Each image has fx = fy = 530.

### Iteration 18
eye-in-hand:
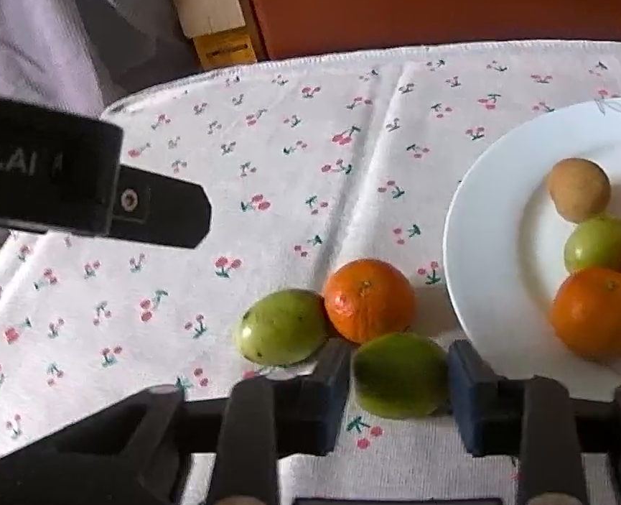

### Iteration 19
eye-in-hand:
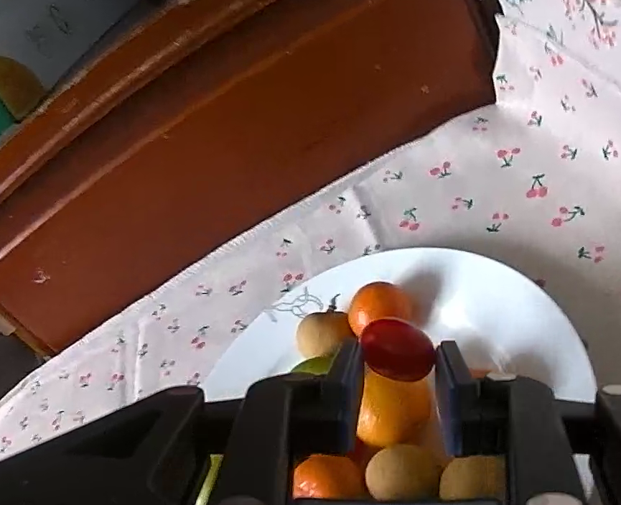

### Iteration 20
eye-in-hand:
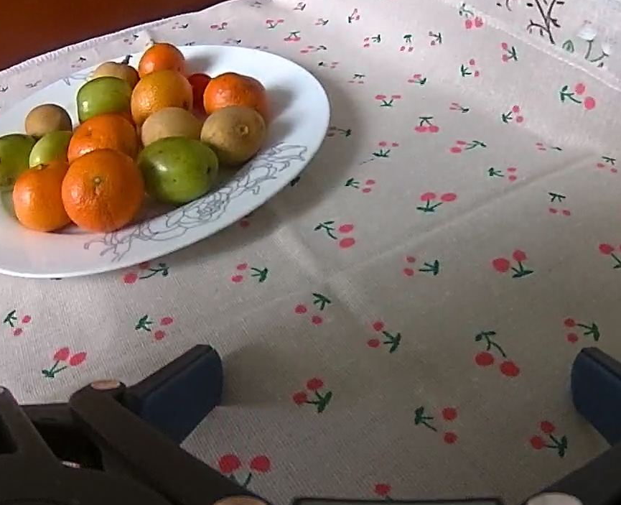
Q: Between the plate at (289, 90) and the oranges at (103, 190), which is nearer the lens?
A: the oranges
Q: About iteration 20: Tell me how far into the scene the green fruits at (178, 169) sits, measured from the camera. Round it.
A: 8 inches
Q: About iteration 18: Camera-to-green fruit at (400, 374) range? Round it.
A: 5 inches
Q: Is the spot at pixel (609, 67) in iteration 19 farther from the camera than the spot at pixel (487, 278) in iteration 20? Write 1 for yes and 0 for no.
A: 1
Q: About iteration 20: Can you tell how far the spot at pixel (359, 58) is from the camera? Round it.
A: 13 inches
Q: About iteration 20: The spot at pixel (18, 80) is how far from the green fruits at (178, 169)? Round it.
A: 10 inches
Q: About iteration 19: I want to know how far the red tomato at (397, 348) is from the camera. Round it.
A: 5 inches
